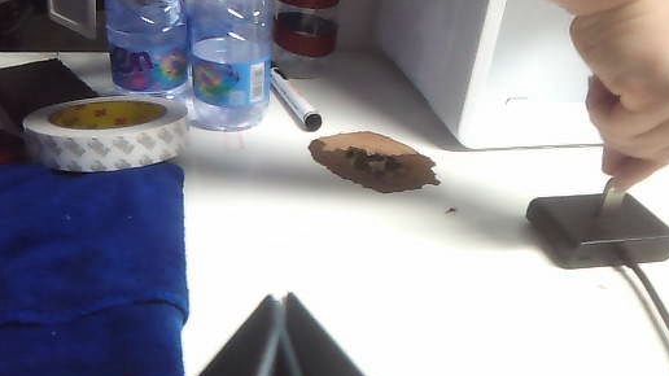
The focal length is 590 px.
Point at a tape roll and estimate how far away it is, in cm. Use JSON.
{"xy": [108, 132], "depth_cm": 38.6}
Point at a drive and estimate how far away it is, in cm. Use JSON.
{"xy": [611, 200], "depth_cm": 35.9}
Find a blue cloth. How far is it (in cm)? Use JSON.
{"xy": [8, 293], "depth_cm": 29.1}
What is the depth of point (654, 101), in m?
0.280
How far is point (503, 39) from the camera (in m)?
0.466
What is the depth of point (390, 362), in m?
0.292
